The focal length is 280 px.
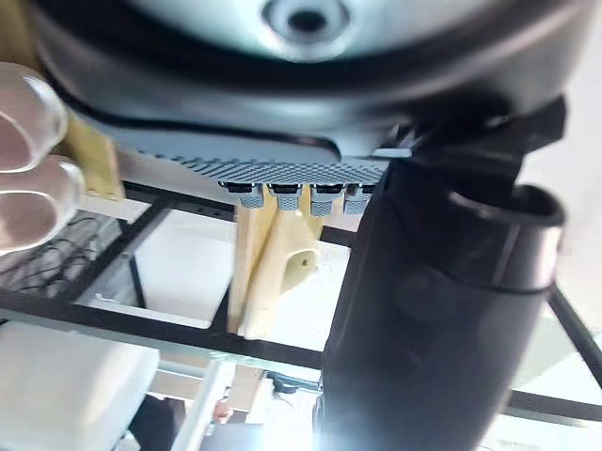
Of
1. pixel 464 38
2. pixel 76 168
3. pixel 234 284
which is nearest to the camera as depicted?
pixel 464 38

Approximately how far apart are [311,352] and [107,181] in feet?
1.40

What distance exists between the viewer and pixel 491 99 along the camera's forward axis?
0.132ft

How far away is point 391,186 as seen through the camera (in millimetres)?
53

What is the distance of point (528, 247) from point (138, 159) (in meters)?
0.54

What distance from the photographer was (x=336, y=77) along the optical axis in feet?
0.13

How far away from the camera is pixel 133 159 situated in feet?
1.50

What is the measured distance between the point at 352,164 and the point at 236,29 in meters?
0.03

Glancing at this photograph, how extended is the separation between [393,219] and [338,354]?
1.21 inches

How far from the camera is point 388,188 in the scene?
0.177 ft

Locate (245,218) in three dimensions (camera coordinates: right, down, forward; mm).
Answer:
(-50, -16, 204)

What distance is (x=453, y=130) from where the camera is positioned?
43 mm

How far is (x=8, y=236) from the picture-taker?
0.34 m

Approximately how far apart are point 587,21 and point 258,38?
48 mm

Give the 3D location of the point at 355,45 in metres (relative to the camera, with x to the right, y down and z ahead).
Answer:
(0.005, -0.025, 0.037)

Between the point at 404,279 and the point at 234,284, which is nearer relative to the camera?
the point at 404,279

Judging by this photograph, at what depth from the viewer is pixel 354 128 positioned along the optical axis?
4.5 cm

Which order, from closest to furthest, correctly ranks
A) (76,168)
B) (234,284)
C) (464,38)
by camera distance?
(464,38)
(234,284)
(76,168)

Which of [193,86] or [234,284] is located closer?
[193,86]

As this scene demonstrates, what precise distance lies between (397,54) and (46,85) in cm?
49.1

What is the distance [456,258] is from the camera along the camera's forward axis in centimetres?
4.5

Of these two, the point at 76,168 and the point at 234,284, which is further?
the point at 76,168

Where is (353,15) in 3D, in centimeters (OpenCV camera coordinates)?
(0.5, -2.7, 3.4)
